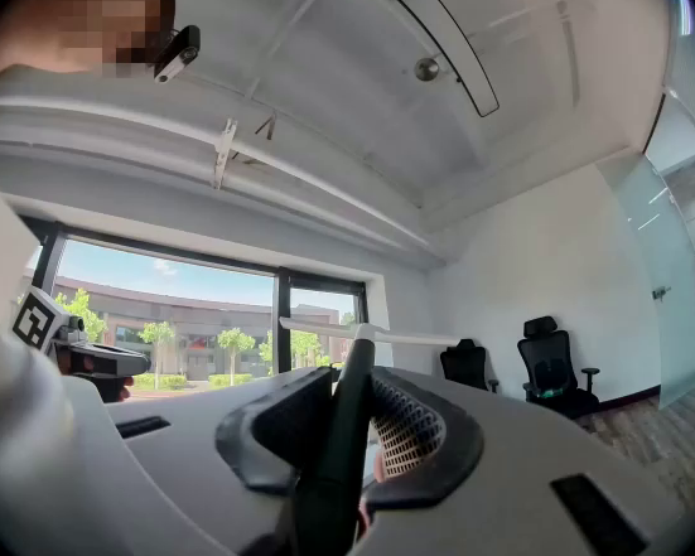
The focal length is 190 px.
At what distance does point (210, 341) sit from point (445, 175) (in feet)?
11.062

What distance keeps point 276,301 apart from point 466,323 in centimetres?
213.8

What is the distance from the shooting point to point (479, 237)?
2087 millimetres

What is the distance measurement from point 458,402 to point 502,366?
2.505m

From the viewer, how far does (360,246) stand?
1812mm

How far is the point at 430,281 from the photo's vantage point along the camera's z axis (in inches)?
100.58

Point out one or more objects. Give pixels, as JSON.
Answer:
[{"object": "blade", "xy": [367, 329]}, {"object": "handle", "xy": [338, 459]}]

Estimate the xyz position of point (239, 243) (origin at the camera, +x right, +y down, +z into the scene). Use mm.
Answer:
(-670, -207, 1084)

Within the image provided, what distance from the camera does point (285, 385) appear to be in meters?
0.080

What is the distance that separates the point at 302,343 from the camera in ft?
5.190

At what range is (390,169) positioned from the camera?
2360 millimetres

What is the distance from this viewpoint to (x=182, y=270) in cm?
109.4

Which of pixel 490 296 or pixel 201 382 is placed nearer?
pixel 201 382

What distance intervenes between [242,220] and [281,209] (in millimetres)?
264

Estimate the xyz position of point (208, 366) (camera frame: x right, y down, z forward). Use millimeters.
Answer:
(-930, 596, 1063)

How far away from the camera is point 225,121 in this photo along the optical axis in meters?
0.574

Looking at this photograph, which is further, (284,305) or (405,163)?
(405,163)

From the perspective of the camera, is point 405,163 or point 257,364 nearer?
point 257,364
